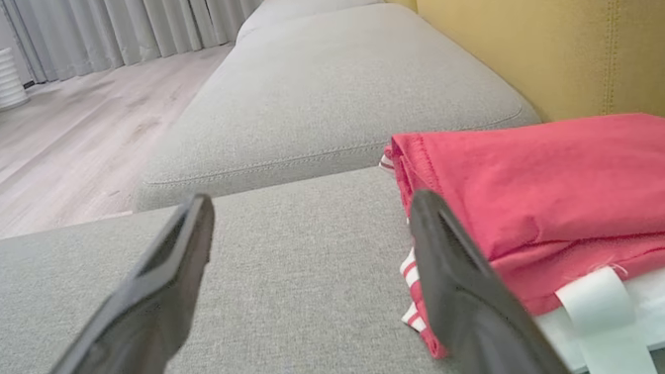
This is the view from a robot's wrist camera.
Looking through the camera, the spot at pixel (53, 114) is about 260.3 centimeters away.
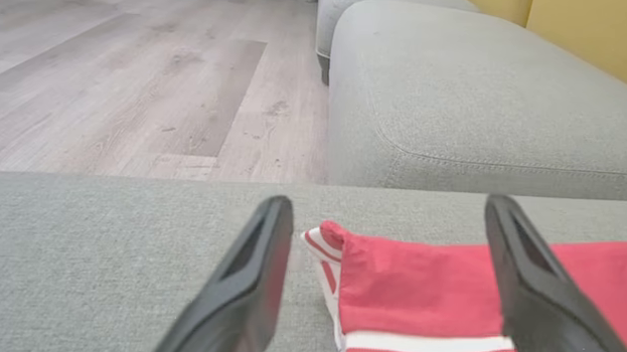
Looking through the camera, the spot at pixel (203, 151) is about 124.1 centimeters away.
